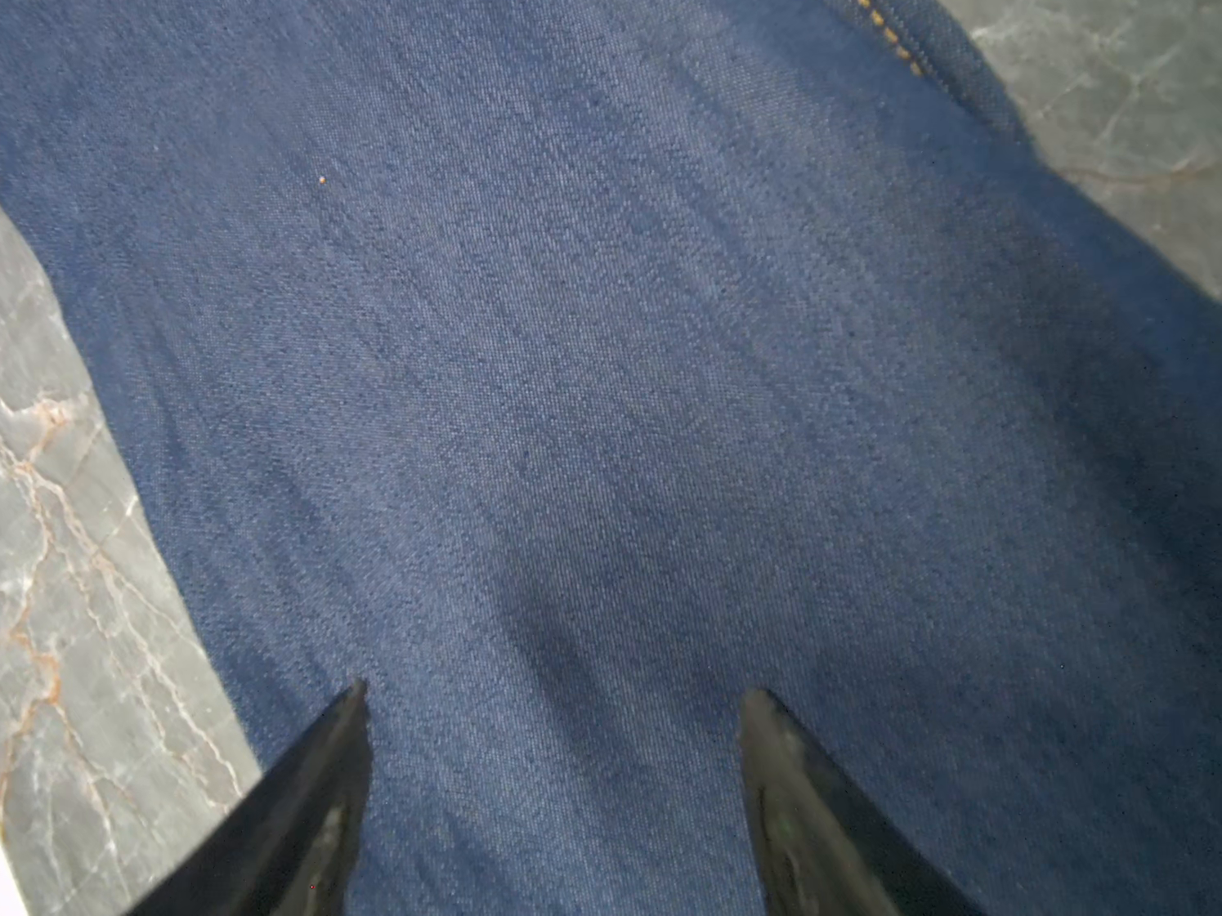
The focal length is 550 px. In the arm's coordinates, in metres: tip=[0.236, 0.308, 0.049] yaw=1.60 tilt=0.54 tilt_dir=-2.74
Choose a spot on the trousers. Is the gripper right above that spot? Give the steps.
Trousers: pixel (525, 317)
Where the gripper would land: (571, 650)
Gap right in the picture ≈ -0.010 m
Gap up in the picture ≈ 0.072 m
Picture right, in the arm's axes = (cos(yaw), sin(yaw)) = (cos(1.60), sin(1.60)) = (-0.029, 1.000)
Picture up, in the arm's axes = (-sin(yaw), cos(yaw)) = (-1.000, -0.029)
Move = gap right · picture right + gap up · picture up = -0.010 · (-0.029, 1.000) + 0.072 · (-1.000, -0.029) = (-0.072, -0.012) m
Goal = tip + move = (0.236, 0.308) + (-0.072, -0.012) = (0.164, 0.296) m
Distance to move = √((-0.072)² + (-0.012)²) = 0.073 m
Lined up (within 0.02 m)? 0.073 ≥ 0.02, so no
